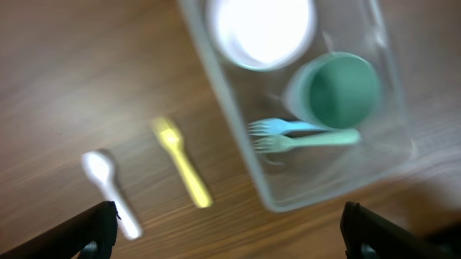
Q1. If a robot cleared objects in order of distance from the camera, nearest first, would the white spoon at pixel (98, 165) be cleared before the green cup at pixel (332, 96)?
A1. No.

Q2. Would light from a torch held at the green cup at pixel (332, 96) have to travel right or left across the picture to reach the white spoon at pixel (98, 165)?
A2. Left.

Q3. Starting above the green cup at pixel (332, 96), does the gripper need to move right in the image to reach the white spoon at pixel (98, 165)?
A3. No.

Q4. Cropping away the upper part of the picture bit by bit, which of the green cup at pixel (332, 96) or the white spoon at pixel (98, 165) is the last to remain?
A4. The white spoon.

